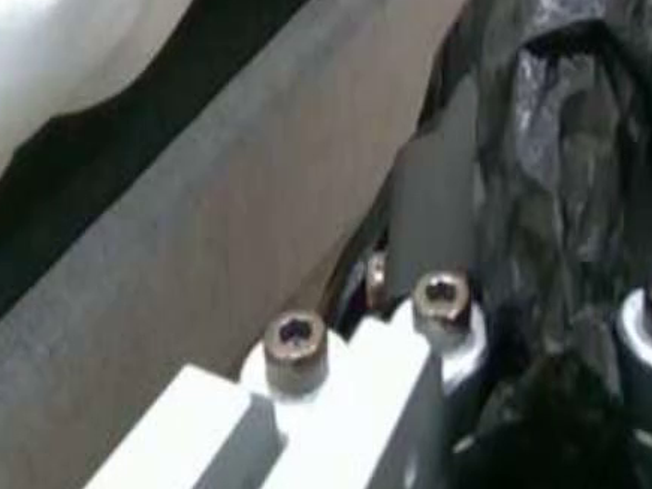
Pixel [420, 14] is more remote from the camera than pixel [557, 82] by 39.0 cm.
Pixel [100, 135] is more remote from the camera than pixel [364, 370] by 23.5 cm.
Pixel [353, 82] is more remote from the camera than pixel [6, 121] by 27.7 cm.
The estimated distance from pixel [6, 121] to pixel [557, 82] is 13.4 cm.
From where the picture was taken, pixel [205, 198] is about 38.3 cm away.
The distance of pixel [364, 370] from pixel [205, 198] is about 30.3 cm.
